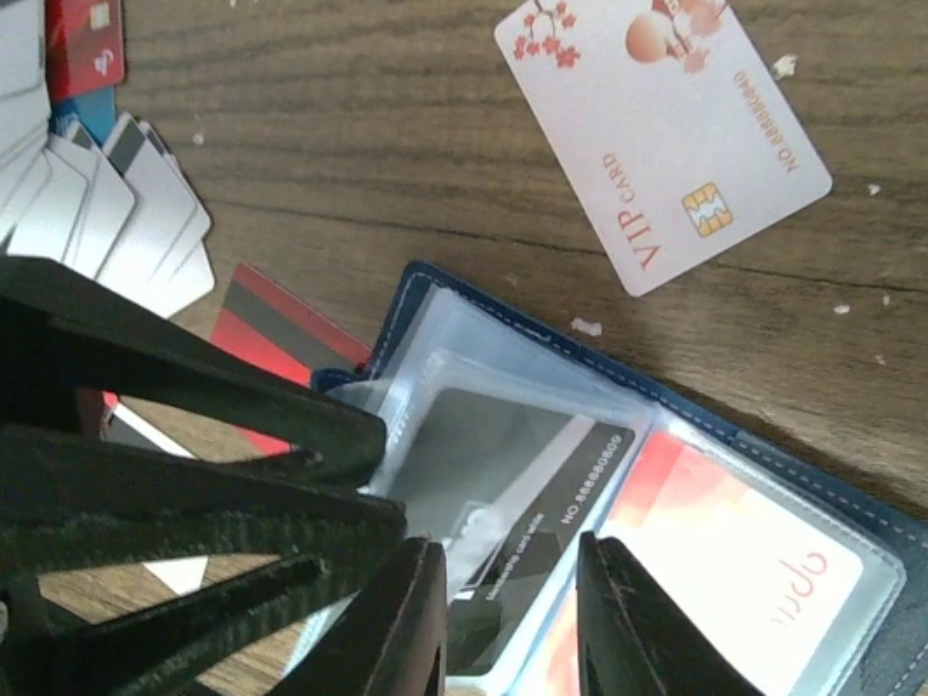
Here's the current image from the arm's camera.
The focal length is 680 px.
Find the gripper-frame vertical offset from the pointing axis to the white VIP card at (682, 149). Round it. 4 cm up
How far off are the gripper fingertips from the red VIP card at (86, 63)? Round it. ~27 cm
Need the left-right offset of the white VIP card at (682, 149) wrt the fingertips. Round it. 4 cm to the right
How far forward until the jaws are level with the white VIP card at (682, 149)? Round it. ~10 cm
